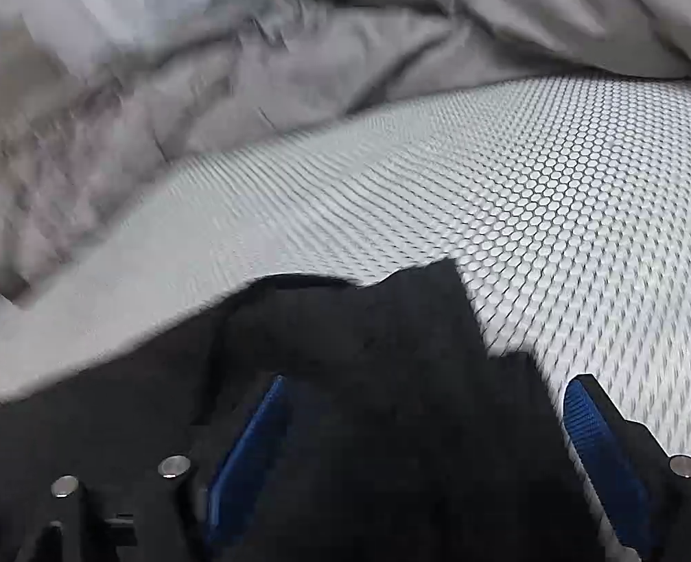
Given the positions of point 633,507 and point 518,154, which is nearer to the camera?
point 633,507

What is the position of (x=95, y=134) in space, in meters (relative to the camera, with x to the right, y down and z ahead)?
(-0.454, -0.246, 0.621)

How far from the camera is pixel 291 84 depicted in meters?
0.469

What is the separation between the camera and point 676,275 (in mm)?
184

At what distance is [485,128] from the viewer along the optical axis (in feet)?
1.131

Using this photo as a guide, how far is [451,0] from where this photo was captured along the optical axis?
1.192 feet

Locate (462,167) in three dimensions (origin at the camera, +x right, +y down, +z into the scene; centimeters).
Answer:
(9.2, -9.2, 32.4)

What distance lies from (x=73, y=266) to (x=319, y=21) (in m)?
0.471

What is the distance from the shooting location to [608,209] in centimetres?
23.5

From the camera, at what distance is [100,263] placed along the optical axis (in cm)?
48.4

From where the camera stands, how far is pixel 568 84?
34.0 cm

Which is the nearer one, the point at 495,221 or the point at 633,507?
the point at 633,507

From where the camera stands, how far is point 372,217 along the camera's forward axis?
0.329 metres

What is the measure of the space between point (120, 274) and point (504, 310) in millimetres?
415

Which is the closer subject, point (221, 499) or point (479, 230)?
point (221, 499)

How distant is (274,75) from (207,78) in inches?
5.32

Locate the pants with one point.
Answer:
[381, 349]

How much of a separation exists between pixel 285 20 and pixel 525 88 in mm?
327
